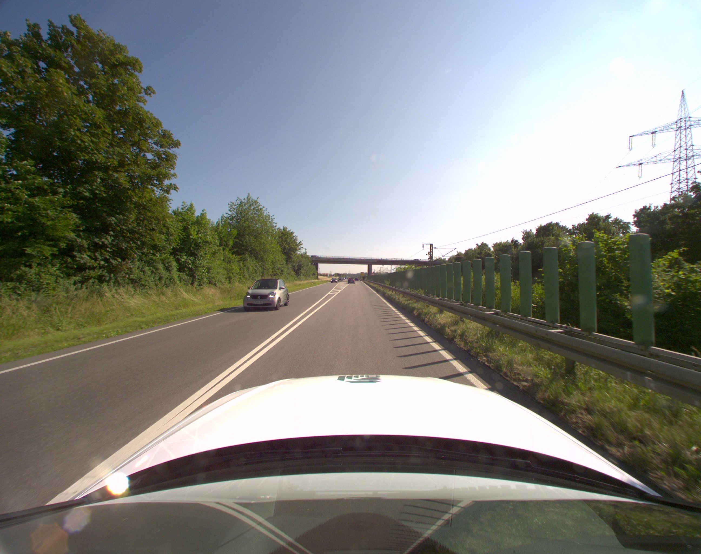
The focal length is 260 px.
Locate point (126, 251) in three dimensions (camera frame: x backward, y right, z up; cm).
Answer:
(-1184, -1034, 106)

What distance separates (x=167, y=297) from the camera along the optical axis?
45.1 feet

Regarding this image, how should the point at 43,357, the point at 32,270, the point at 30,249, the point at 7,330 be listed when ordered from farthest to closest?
the point at 32,270, the point at 30,249, the point at 7,330, the point at 43,357

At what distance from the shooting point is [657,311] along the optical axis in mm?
4666

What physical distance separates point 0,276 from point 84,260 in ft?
8.79

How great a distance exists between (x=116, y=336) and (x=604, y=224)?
55260 millimetres

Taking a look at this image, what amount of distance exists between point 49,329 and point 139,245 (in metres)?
5.87

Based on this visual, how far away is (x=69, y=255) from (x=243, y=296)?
11.3m

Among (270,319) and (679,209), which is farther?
(679,209)

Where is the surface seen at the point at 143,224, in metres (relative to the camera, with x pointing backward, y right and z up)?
(-12.79, -10.34, 2.45)

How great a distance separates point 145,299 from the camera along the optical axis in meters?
12.4

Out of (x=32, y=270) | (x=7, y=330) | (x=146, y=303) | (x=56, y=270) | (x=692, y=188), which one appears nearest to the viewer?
(x=7, y=330)

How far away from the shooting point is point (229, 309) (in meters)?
13.6

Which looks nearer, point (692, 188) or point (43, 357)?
point (43, 357)

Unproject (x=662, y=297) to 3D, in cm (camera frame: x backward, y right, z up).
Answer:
(-458, 537, -39)

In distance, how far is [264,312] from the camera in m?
12.1

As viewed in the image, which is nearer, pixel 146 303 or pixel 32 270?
pixel 32 270

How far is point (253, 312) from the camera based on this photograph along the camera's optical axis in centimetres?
1200

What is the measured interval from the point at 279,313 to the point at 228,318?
2.00 m

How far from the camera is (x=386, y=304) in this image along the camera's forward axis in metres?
15.2

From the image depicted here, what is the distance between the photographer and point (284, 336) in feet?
23.0

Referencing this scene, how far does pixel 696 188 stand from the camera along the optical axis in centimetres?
2568

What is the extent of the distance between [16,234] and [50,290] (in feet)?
6.44
